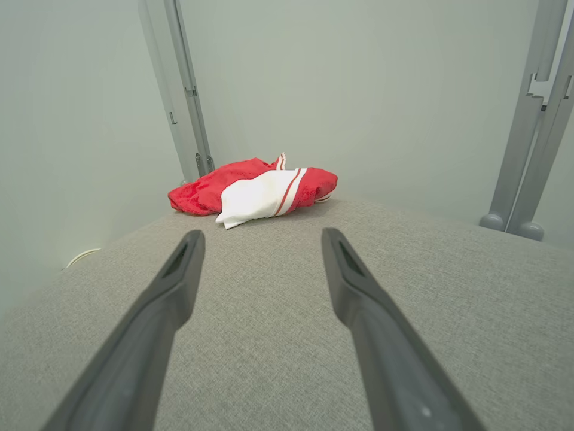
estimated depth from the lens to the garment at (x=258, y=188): 43.7 cm
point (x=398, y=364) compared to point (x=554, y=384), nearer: Point (x=398, y=364)
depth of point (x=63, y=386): 23.3 cm
